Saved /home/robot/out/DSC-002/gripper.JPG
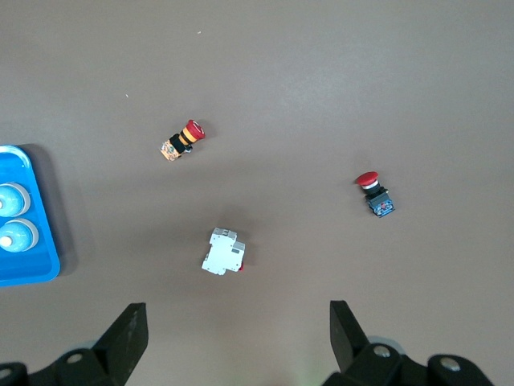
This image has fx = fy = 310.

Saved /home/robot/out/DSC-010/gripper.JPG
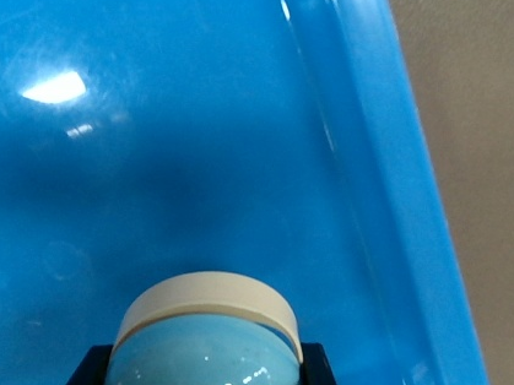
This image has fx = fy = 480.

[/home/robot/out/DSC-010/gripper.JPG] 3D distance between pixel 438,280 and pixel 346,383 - 67 millimetres
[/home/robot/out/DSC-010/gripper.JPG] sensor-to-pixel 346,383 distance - 188 millimetres
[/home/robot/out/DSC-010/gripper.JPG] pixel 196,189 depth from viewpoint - 172 millimetres
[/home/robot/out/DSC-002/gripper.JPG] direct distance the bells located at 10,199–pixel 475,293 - 902 millimetres
